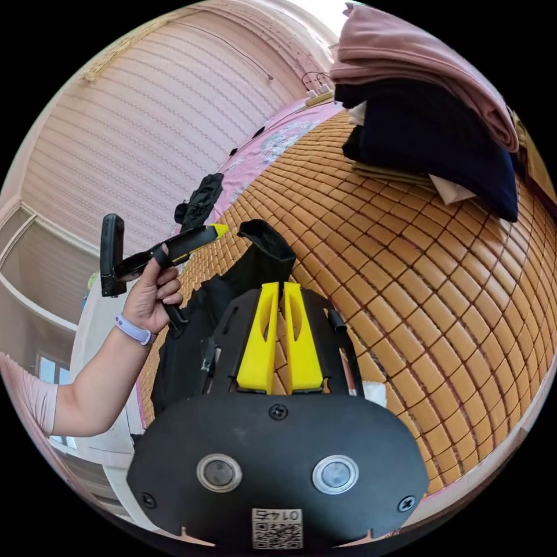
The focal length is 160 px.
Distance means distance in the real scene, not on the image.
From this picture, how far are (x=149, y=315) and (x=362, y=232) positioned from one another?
13.31 inches

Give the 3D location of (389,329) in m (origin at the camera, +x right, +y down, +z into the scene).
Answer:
(0.115, 0.047, 0.141)

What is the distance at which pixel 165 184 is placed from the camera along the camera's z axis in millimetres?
1116

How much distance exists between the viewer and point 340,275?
7.84 inches

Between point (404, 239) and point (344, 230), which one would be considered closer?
point (404, 239)

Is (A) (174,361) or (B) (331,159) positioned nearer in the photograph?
(B) (331,159)

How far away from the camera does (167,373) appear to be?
1.331 ft

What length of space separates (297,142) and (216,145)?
45.40 inches

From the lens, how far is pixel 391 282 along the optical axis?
0.508 feet

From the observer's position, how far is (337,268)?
20.4cm

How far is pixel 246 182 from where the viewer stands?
0.55 meters

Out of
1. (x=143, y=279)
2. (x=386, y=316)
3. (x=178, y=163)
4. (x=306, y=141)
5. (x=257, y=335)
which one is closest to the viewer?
(x=257, y=335)

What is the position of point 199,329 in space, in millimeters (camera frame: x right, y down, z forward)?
(-196, 114, 368)

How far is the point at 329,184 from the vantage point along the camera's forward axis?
27.0cm

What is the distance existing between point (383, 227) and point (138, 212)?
189.2 centimetres

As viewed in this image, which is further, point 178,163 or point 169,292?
point 178,163

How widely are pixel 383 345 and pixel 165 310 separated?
303mm

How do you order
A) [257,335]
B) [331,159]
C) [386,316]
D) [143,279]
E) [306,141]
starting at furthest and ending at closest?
1. [306,141]
2. [331,159]
3. [143,279]
4. [386,316]
5. [257,335]

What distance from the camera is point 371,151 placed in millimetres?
146

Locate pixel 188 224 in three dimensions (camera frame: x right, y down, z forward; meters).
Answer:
(-0.414, -0.272, 0.655)

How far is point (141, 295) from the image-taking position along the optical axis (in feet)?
0.62

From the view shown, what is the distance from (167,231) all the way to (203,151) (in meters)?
0.87

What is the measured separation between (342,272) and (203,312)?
0.33m
